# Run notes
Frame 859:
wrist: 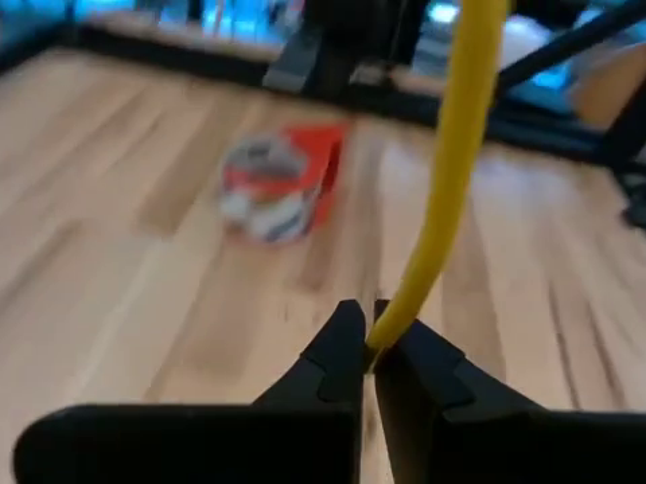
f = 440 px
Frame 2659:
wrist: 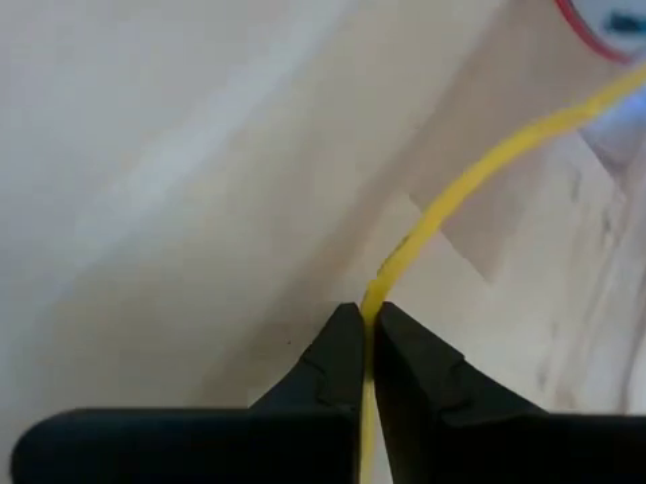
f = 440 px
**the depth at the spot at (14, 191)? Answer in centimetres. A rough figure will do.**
about 8 centimetres

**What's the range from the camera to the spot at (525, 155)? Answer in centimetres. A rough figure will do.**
about 16 centimetres

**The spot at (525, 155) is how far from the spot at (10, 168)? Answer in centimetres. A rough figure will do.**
about 15 centimetres

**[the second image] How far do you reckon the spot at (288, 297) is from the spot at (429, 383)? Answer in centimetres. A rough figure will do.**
about 5 centimetres

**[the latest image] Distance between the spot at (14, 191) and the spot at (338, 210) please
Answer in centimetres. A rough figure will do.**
about 7 centimetres

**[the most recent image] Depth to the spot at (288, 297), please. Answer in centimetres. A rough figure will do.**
about 11 centimetres

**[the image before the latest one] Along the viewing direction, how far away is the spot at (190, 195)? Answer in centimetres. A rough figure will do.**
about 39 centimetres

